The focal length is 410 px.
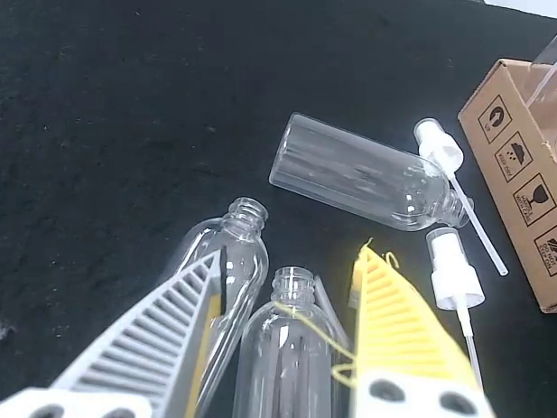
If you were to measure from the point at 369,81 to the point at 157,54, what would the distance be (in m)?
0.160

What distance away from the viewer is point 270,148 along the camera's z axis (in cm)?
26.4

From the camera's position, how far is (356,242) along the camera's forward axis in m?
0.237

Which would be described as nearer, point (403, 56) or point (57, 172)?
point (57, 172)

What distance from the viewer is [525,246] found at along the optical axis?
253mm

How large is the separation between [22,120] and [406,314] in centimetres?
24.3

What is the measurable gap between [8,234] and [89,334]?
68mm

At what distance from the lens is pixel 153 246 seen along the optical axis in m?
0.213

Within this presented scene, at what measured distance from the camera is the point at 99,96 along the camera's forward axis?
0.262m

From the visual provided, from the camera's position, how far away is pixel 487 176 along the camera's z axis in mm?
286

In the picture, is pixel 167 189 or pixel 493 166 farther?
pixel 493 166

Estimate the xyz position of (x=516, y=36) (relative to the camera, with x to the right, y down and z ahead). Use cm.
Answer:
(22.9, -16.5, 39.8)

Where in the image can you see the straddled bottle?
[286,356]

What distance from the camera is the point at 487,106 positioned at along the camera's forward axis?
28.5 centimetres

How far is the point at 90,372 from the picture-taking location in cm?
8.1

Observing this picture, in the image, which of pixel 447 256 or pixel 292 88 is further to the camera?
pixel 292 88

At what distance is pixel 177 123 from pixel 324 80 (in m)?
0.119

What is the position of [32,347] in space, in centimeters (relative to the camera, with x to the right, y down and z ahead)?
(-10.7, 6.0, 17.7)
